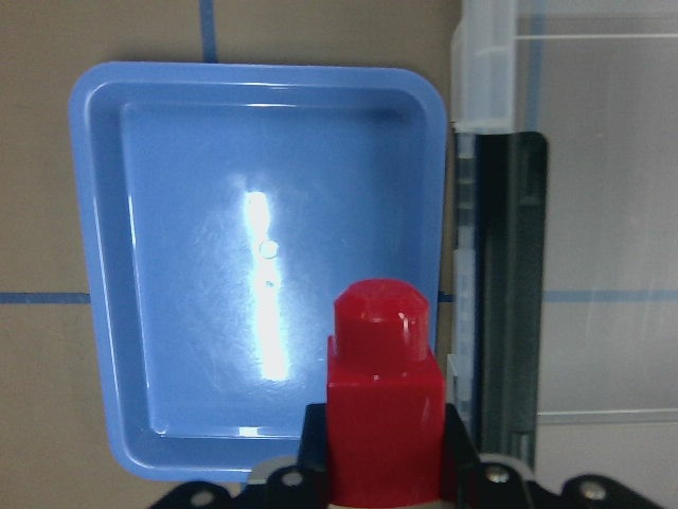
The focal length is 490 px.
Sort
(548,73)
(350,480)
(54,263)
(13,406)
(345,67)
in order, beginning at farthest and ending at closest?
1. (13,406)
2. (54,263)
3. (548,73)
4. (345,67)
5. (350,480)

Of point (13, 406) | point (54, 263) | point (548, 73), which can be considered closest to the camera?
point (548, 73)

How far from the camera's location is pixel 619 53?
0.361 meters

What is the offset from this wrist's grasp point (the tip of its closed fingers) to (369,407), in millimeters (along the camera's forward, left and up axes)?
(-33, 5, 18)

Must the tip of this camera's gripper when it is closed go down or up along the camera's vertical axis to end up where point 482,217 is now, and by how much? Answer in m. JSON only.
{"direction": "up", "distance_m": 0.075}

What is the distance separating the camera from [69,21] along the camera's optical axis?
0.352m

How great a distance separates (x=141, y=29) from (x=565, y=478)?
1.691ft

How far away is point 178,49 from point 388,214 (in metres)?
0.198

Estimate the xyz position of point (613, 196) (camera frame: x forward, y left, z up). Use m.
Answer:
(0.386, -0.214, 0.047)

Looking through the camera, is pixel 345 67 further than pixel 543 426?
No

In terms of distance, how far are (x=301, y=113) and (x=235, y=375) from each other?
8.78 inches

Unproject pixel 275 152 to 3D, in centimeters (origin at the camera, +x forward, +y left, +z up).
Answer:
(37.5, 5.0, 8.0)

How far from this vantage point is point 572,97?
0.368 metres

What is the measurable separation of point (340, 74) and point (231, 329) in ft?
0.717

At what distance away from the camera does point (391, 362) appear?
0.128 m

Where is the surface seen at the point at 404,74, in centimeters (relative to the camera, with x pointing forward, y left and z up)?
(34.1, -4.3, 12.6)

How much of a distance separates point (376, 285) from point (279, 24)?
28.1 centimetres

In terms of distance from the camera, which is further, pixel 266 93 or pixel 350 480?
pixel 266 93

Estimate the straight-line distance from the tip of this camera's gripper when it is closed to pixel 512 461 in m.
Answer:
0.047

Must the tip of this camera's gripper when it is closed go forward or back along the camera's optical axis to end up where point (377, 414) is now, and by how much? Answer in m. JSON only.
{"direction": "back", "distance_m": 0.033}

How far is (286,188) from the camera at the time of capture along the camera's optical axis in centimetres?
38.2

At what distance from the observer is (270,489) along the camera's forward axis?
10.9cm

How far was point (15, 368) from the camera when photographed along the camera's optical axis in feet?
1.369

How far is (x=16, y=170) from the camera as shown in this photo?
377mm

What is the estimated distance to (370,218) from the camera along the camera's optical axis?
15.30 inches

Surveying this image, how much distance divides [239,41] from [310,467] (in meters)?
0.322

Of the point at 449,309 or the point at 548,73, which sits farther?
the point at 449,309
